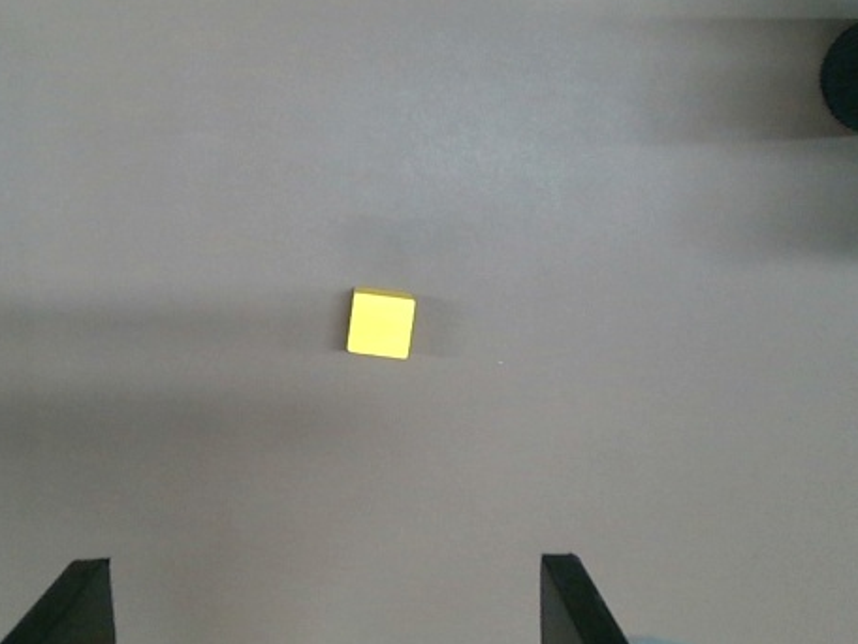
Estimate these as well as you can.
[INFO] tool tip to the block (metres): 0.429
